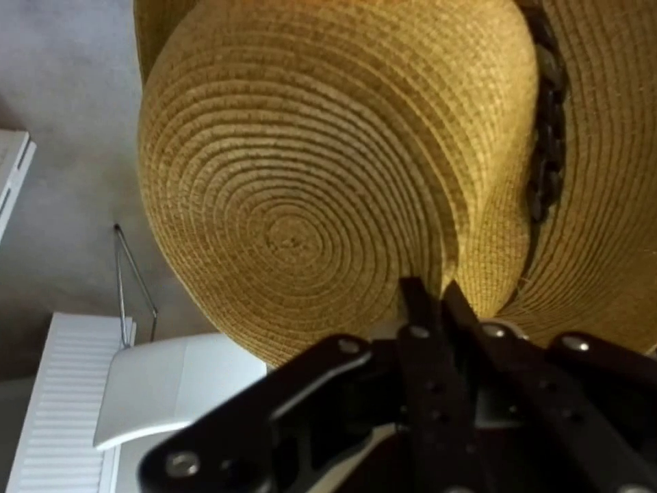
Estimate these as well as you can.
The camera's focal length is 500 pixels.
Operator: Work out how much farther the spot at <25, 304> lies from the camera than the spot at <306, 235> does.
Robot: Seen from the camera, the spot at <25, 304> lies further off than the spot at <306, 235> by about 192 cm.
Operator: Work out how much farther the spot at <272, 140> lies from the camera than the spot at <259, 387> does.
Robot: Seen from the camera, the spot at <272, 140> lies further off than the spot at <259, 387> by about 5 cm.
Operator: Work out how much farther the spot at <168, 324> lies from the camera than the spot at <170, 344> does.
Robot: Seen from the camera, the spot at <168, 324> lies further off than the spot at <170, 344> by about 90 cm.
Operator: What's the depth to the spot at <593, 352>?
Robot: The estimated depth of the spot at <593, 352> from the camera is 12 cm.
